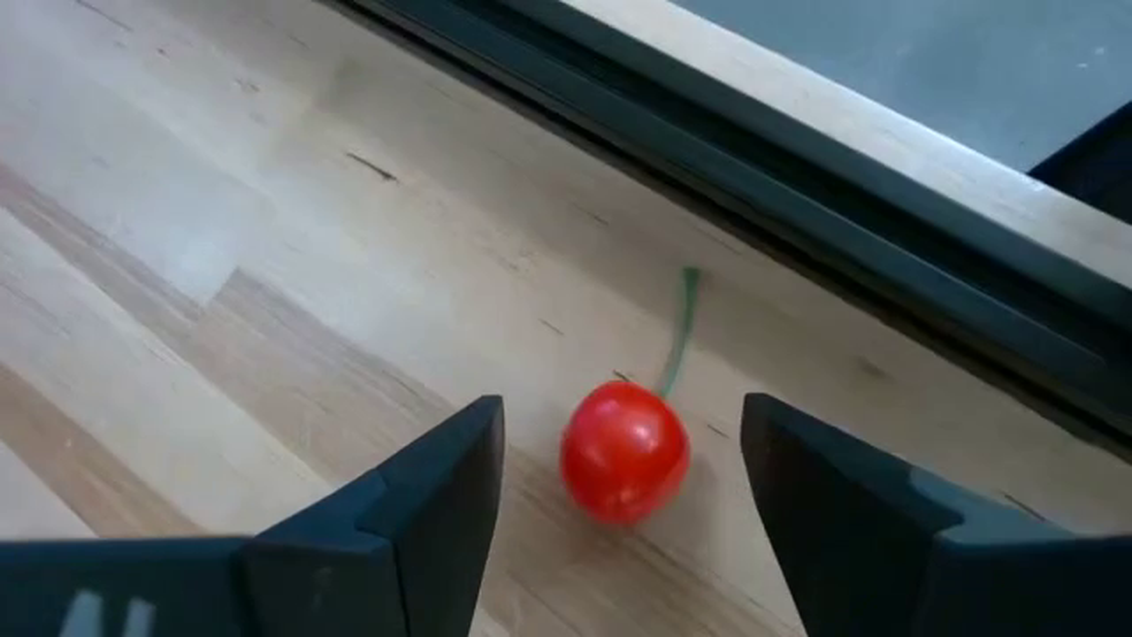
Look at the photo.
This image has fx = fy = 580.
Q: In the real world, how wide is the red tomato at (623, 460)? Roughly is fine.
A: 1 in wide.
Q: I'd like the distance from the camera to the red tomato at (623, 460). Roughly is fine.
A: Close to 4 in.
